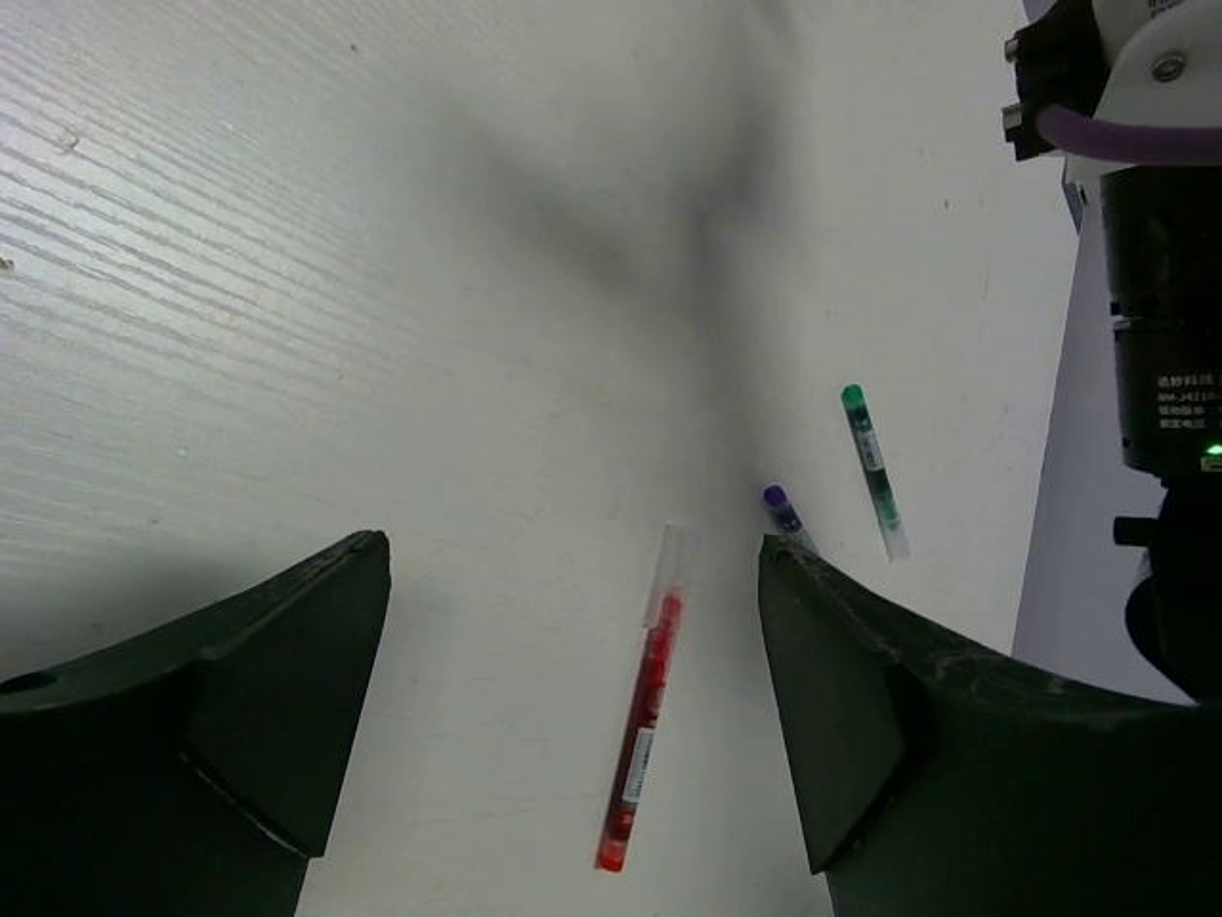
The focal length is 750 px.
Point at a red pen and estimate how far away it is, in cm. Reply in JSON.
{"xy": [669, 593], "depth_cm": 31.5}
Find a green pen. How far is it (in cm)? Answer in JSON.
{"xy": [854, 400], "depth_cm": 42.0}
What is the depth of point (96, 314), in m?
0.160
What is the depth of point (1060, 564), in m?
0.776
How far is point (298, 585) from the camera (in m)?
0.111
